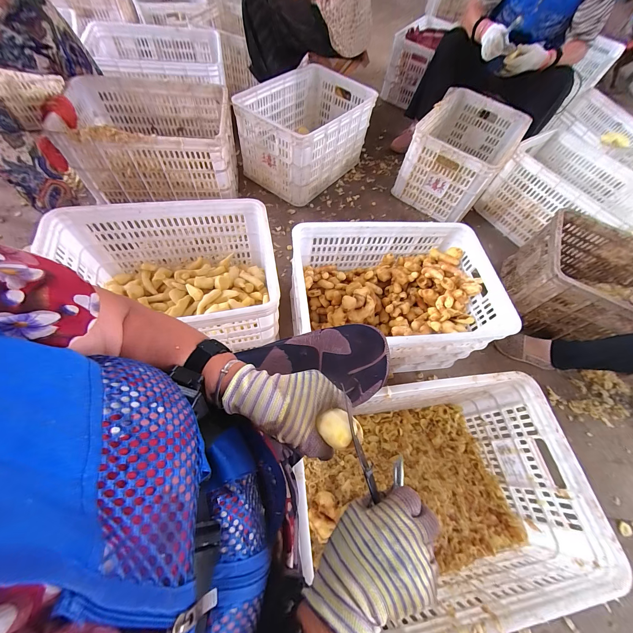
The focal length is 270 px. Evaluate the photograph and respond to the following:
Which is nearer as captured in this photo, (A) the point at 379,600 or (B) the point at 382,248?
(A) the point at 379,600

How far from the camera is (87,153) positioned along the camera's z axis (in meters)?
0.805

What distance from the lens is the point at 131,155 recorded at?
81.7 centimetres

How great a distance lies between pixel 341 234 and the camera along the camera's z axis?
753mm

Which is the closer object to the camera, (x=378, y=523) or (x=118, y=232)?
(x=378, y=523)

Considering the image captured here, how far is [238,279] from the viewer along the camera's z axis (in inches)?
33.18

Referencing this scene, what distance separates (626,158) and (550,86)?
470 mm

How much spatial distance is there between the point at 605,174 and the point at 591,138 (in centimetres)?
21.1

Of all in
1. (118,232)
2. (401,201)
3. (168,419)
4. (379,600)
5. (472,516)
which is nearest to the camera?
(168,419)

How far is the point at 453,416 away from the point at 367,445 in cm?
26.6

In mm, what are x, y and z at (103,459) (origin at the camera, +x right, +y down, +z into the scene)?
(-123, 82, 155)

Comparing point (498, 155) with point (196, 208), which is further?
point (498, 155)

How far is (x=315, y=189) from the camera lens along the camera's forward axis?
1.148 meters

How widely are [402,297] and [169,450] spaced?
2.486 feet

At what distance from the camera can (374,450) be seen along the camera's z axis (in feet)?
2.305

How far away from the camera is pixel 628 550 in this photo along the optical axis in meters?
0.679

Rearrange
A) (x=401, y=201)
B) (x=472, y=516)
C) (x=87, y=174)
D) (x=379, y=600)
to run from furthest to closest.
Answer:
(x=401, y=201)
(x=87, y=174)
(x=472, y=516)
(x=379, y=600)

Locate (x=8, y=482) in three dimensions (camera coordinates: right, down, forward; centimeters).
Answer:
(-13.1, 7.1, 11.5)

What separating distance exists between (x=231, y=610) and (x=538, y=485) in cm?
65.4

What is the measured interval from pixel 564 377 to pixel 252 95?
1.491 metres

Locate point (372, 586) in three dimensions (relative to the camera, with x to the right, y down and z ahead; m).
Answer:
(0.047, 0.227, 0.225)

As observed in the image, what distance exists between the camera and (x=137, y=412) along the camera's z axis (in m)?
0.186

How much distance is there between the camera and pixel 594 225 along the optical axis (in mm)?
886
